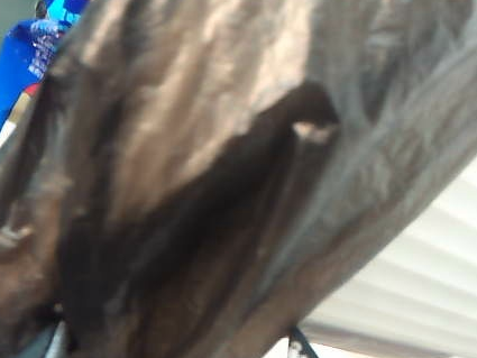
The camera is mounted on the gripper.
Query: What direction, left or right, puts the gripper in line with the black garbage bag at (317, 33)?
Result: Right
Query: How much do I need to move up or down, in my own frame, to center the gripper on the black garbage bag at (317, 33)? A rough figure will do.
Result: Up 5 centimetres
